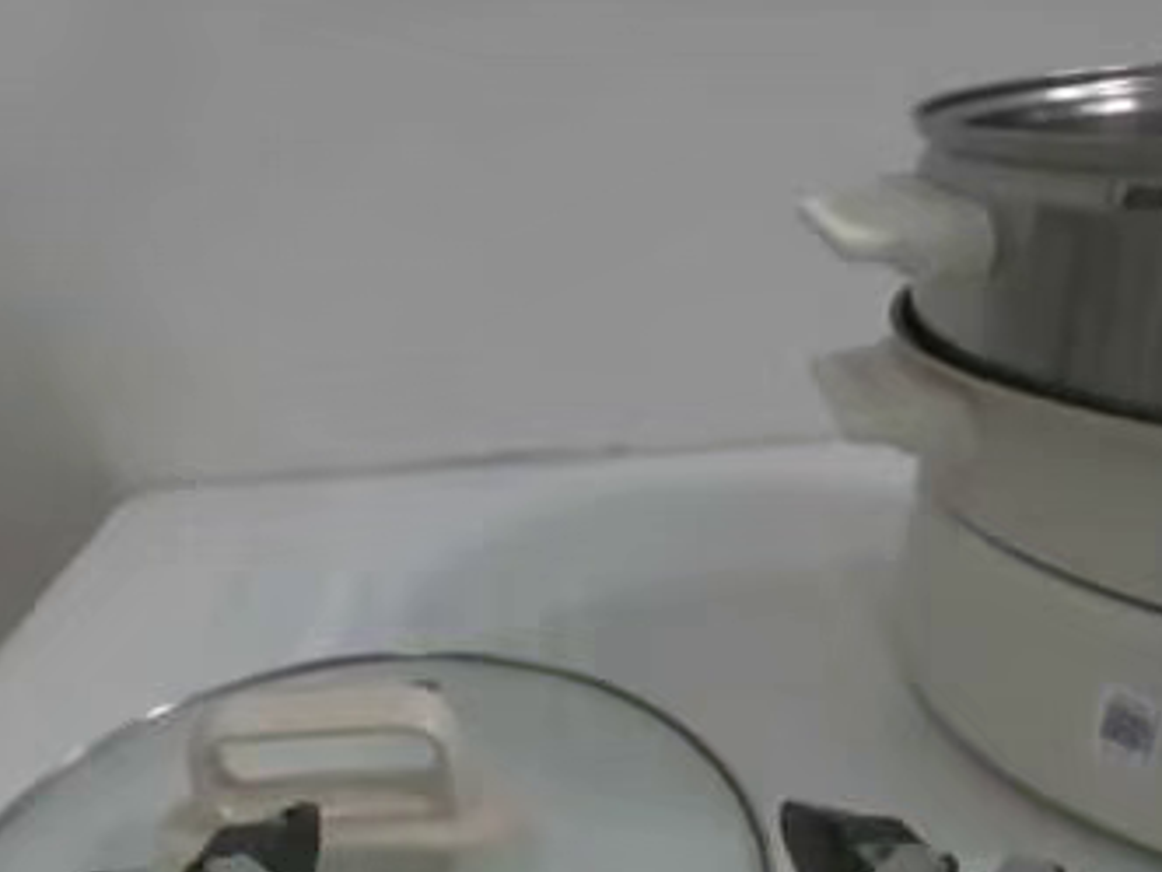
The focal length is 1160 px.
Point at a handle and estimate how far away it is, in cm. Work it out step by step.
Location: (908, 225)
Opposite edges: (813, 227), (992, 227)
Size in pixels = 992 - 813 = 179 px
Actual size ≈ 5.5 cm
Distance from the camera = focal length · actual size / size in pixels = 1160 · 5.5 / 179 = 35.6 cm
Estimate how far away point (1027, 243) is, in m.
0.326
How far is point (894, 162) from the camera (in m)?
0.659
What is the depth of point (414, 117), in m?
0.661
